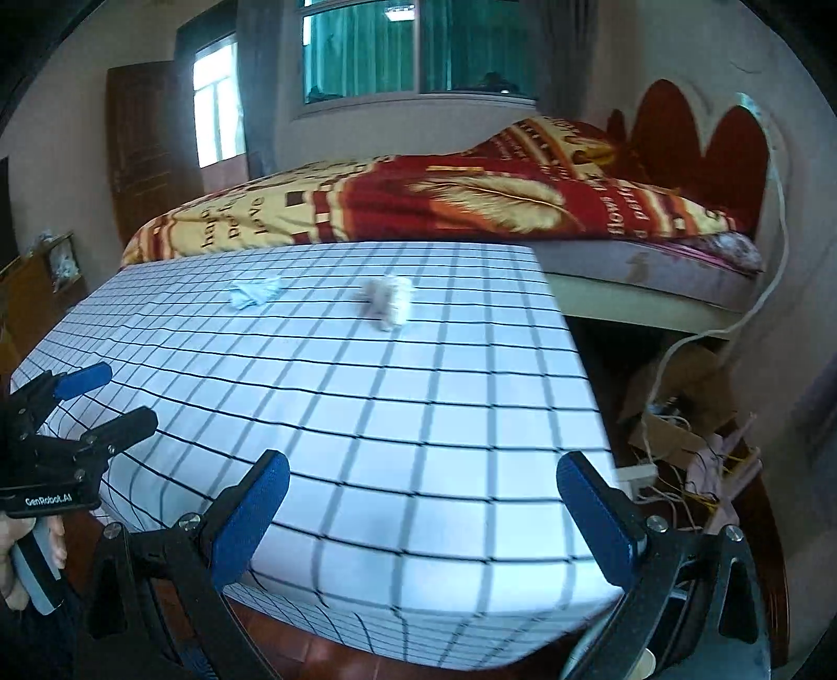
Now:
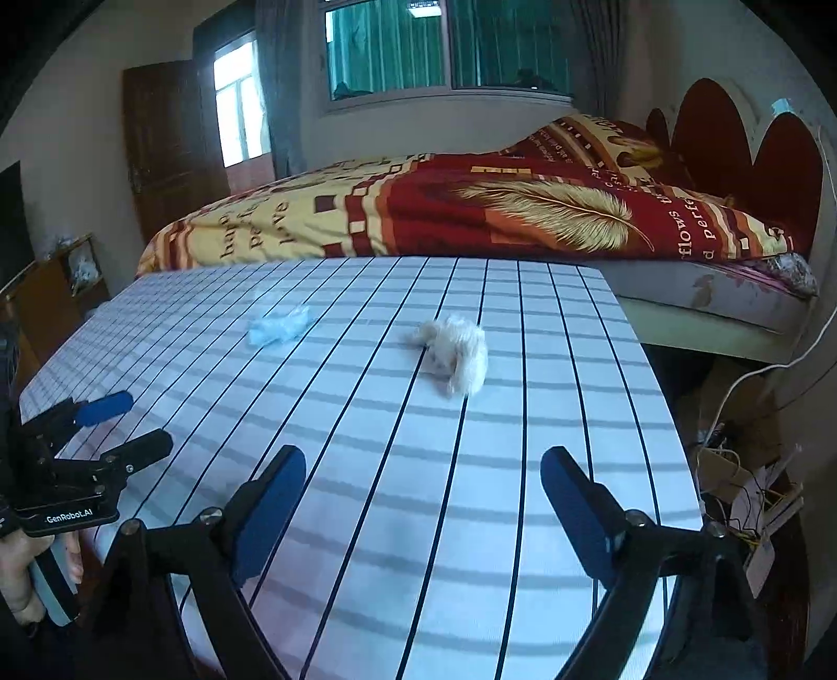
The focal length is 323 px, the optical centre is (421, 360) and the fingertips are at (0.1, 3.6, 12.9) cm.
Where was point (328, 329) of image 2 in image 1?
[295, 295]
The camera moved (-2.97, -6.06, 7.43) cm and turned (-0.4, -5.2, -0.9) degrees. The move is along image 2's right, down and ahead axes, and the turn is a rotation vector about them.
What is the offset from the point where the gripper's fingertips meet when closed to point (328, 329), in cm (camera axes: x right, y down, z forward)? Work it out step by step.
In image 1: (295, 295)
Lens distortion: too large to triangulate
Depth by eye ≈ 34.7 cm
Right of the camera ≈ -10.4 cm
Down from the camera ≈ -3.5 cm
Offset = (right, down, depth) − fingertips = (-10.4, -3.5, 34.7) − (0.1, 3.6, 12.9) = (-10.5, -7.1, 21.8) cm
If I closed now, would that point be between the fingertips? no
